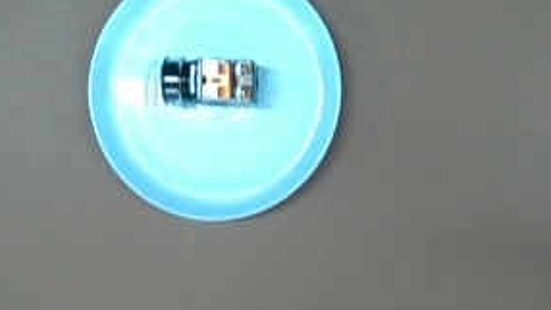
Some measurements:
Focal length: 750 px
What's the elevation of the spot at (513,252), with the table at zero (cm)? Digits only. 0.0
